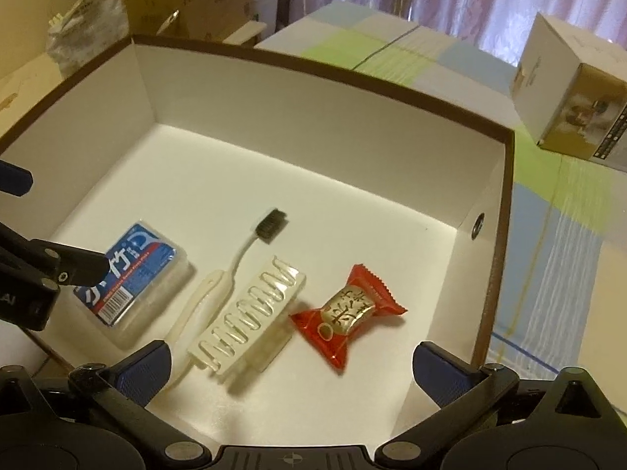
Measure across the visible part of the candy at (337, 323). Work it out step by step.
Actual size ≈ 6.8 cm
Edges: (313, 346), (382, 282)
Size in the image = √((382 - 313)² + (346 - 282)²) = 94 px
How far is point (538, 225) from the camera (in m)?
0.311
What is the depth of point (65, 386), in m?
0.078
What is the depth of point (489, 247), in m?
0.187
